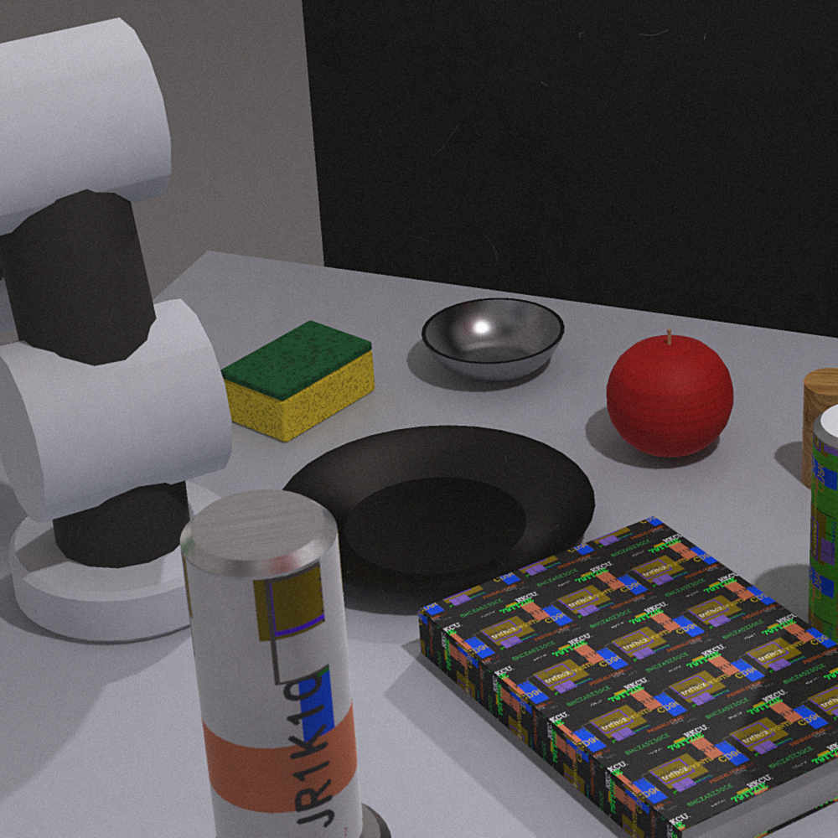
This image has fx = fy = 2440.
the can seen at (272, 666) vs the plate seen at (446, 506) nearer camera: The can.
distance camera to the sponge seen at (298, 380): 1.60 m.
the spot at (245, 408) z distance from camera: 1.61 m.
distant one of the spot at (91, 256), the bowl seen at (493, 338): The bowl seen at (493, 338).
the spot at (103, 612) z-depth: 1.40 m.
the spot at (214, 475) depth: 1.57 m.
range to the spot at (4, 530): 1.53 m.
